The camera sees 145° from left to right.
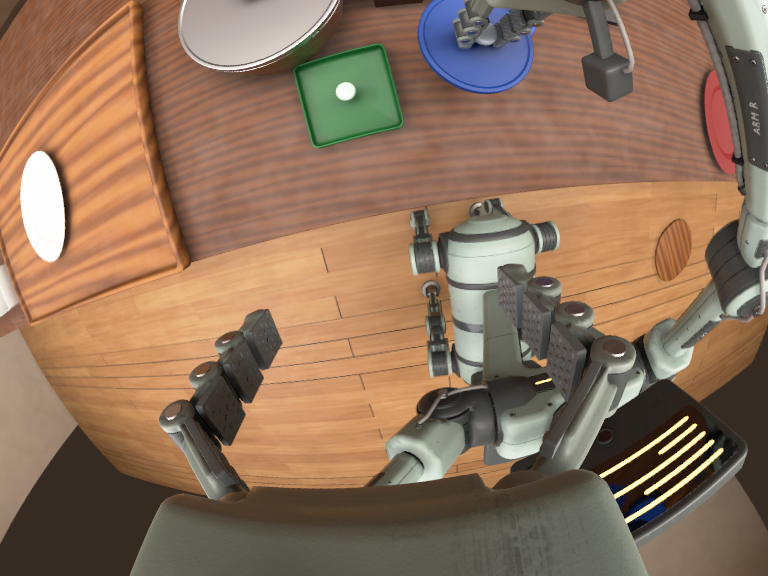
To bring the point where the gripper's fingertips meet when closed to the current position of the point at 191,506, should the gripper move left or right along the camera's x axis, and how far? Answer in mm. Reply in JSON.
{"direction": "left", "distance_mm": 35}

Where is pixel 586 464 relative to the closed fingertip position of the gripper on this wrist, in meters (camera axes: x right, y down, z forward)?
(0.236, 0.196, 0.106)

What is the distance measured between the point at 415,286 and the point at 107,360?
2.643m

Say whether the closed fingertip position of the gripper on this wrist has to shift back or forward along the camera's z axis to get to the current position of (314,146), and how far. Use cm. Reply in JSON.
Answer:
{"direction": "forward", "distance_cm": 22.8}

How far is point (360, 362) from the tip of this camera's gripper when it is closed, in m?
1.599

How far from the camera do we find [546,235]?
0.769m

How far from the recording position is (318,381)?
5.759ft

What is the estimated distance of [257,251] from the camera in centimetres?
141.6

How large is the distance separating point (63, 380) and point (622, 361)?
4477 mm

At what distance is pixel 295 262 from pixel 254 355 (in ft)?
4.489

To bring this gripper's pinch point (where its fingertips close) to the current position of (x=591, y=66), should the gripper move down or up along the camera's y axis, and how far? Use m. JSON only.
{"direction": "up", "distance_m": 0.133}

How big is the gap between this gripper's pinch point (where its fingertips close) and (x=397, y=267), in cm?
130.7

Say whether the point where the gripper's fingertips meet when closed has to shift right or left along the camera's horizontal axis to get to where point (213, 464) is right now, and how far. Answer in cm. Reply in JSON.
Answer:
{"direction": "left", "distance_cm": 4.5}

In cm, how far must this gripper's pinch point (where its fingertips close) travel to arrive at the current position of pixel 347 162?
32.1

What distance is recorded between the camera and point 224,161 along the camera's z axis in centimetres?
39.7

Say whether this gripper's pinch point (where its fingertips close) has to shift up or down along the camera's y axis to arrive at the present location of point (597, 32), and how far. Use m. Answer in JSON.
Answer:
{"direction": "up", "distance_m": 0.148}

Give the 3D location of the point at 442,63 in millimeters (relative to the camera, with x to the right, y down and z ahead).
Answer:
(59, -227, 244)

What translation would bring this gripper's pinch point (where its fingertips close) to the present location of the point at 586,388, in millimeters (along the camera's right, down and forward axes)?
(52, 16, -87)

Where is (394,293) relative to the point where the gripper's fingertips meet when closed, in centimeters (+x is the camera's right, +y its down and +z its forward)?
(5.3, 1.8, 135.8)

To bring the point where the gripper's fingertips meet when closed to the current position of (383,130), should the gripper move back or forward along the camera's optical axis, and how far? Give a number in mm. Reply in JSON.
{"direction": "forward", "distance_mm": 220}
